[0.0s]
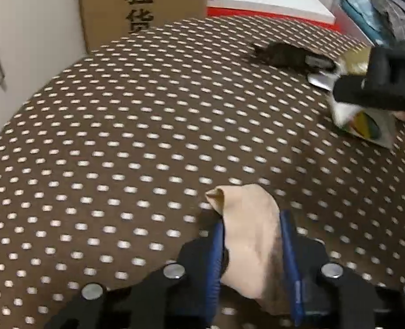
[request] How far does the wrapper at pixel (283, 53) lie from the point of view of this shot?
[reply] 21.6 cm
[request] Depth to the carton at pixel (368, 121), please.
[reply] 18.4 cm
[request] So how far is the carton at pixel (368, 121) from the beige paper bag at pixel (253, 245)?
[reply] 14.8 cm
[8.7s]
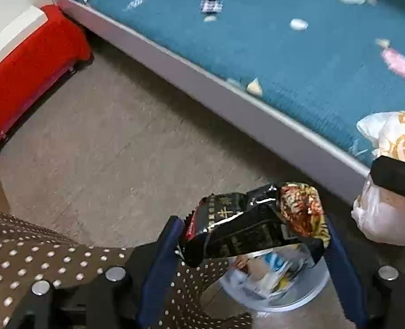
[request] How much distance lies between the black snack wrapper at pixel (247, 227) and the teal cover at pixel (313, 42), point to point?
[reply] 55.9 cm
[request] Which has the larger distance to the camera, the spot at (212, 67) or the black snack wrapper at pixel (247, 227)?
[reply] The spot at (212, 67)
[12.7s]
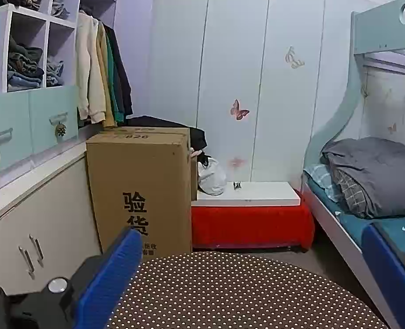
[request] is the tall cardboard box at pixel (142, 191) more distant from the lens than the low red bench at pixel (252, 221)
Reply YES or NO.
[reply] NO
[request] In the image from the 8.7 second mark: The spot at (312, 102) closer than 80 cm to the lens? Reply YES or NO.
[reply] YES
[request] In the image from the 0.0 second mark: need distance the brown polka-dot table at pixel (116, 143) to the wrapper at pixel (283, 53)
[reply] 15.9 cm
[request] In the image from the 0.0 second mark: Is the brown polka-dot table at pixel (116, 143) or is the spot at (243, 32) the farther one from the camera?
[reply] The spot at (243, 32)
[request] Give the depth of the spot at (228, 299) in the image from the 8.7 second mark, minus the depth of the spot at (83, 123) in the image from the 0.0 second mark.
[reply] 54.1 cm
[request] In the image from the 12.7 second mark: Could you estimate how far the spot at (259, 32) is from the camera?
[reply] 161.0 cm
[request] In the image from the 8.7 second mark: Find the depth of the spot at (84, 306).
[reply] 6.7 cm
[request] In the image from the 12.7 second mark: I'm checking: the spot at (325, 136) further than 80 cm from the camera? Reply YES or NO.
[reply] YES
